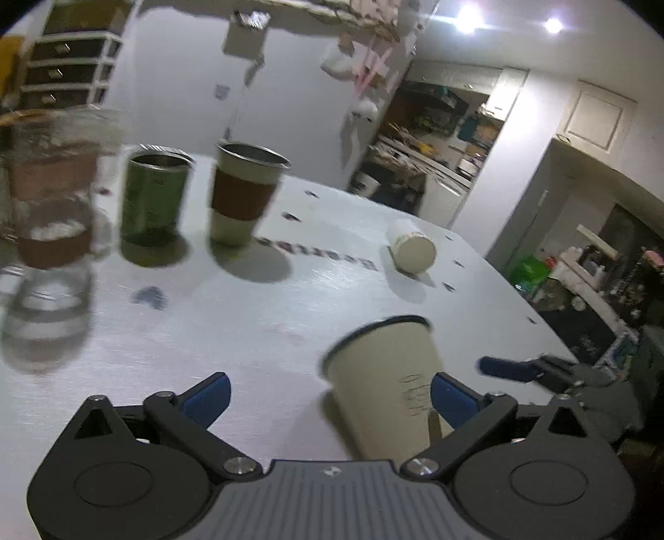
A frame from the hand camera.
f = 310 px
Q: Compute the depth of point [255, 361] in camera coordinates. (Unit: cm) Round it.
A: 22 cm
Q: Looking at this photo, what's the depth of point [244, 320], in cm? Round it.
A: 25 cm
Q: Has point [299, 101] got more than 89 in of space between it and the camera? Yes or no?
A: No
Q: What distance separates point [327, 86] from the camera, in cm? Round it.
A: 103 cm
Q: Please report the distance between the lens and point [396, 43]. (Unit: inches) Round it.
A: 37 in
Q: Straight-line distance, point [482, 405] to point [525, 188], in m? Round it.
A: 2.00 m
